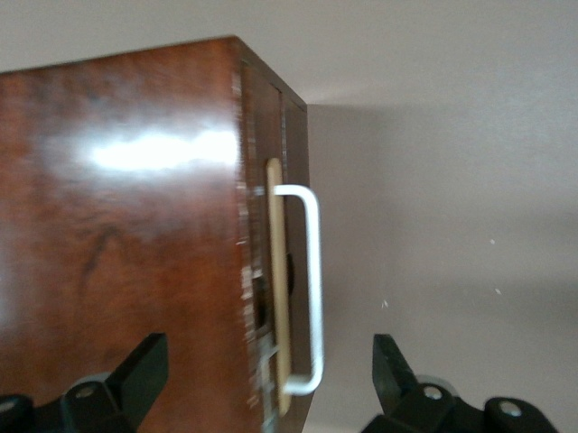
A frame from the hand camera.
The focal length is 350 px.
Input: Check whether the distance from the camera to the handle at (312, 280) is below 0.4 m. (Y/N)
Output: Y.
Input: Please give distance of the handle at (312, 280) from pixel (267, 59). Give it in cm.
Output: Roughly 27.6 cm in a straight line.
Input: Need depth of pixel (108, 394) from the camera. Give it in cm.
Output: Close to 10.3 cm.
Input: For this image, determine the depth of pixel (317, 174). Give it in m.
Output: Its depth is about 0.406 m.
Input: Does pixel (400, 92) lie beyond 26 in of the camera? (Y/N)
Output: N.
